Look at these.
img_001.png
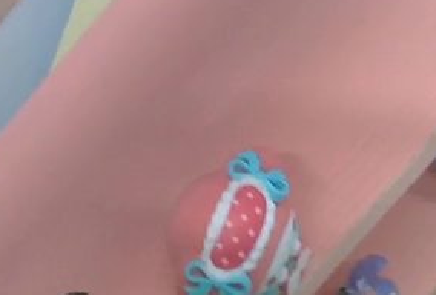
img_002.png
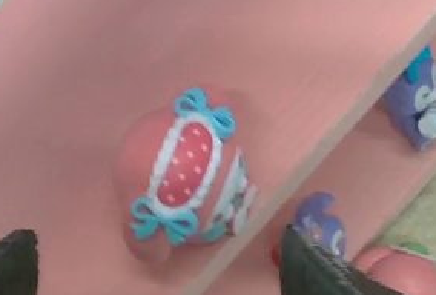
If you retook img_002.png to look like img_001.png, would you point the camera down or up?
up
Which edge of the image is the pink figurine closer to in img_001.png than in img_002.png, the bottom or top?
bottom
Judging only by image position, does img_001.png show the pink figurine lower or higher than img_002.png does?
lower
